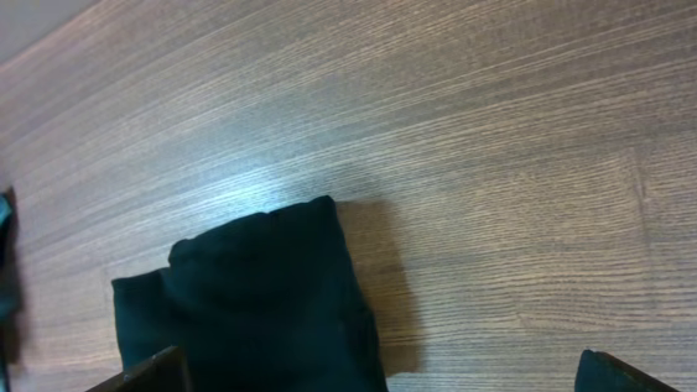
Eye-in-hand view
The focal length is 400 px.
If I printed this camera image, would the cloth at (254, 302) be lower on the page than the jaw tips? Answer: No
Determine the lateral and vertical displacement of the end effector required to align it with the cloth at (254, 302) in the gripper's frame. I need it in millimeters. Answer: Left 90 millimeters; down 84 millimeters
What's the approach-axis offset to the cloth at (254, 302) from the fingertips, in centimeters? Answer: ~14.1 centimeters
